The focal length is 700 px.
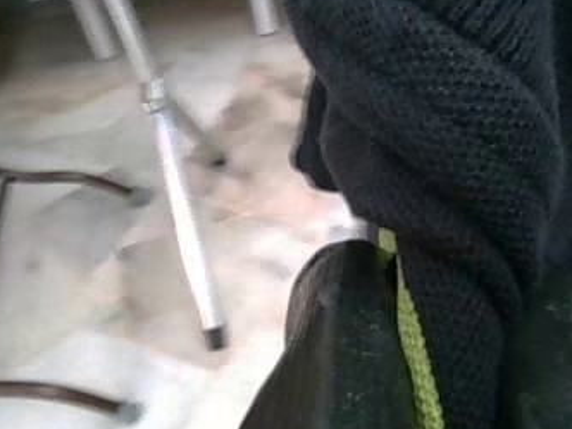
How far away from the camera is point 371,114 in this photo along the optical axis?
67mm

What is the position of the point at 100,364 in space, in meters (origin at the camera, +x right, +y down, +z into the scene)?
(-0.267, 0.220, 1.064)

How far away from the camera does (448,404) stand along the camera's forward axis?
0.199ft

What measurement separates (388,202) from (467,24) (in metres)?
0.018

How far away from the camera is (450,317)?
6.2 cm

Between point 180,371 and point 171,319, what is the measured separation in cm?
10.2

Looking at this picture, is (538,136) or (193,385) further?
(193,385)

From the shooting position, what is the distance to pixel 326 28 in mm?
69

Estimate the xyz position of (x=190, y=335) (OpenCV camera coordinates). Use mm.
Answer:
(-139, 181, 1074)

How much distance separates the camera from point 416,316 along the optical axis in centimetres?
6.3

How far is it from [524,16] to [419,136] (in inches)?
0.58

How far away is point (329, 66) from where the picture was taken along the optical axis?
0.231 feet

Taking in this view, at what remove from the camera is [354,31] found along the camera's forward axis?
67 mm

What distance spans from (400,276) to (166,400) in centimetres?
97.9

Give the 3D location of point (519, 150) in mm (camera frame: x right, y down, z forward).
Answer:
(22, -6, 62)

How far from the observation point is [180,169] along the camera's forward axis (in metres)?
1.008

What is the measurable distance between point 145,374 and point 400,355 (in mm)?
1019

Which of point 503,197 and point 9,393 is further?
point 9,393

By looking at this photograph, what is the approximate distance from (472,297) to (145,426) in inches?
38.30

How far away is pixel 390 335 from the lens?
0.062 metres
